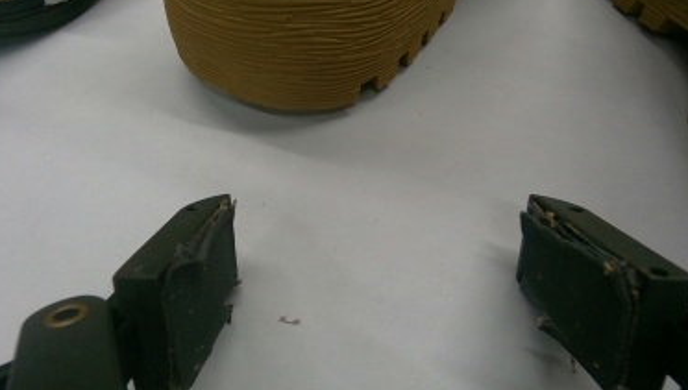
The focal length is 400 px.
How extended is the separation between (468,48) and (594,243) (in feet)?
0.379

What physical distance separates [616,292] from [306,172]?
87 millimetres

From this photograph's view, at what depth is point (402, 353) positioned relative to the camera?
0.311ft

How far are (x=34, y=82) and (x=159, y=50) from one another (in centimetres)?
4.7

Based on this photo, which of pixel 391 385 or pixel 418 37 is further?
pixel 418 37

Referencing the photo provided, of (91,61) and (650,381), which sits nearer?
(650,381)

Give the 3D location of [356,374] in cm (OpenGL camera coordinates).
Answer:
(0.3, -4.1, -9.2)

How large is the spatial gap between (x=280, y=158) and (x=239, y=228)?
0.028 m

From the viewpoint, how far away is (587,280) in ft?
0.222

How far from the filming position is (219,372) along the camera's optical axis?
0.303ft

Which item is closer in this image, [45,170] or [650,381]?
[650,381]

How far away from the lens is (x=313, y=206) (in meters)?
0.119

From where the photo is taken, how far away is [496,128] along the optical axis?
0.449 feet

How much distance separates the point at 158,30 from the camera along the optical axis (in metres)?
0.170

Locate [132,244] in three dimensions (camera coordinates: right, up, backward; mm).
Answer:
(-59, -14, -111)

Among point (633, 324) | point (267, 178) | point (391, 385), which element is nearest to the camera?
point (633, 324)

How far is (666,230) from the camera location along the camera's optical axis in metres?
0.114

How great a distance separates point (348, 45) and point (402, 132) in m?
0.034

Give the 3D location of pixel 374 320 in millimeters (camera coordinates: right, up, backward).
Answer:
(8, -31, -99)

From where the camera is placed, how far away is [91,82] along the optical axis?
0.151 meters

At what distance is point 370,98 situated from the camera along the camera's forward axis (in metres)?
0.145

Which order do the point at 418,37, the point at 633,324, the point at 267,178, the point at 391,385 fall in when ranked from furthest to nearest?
1. the point at 418,37
2. the point at 267,178
3. the point at 391,385
4. the point at 633,324
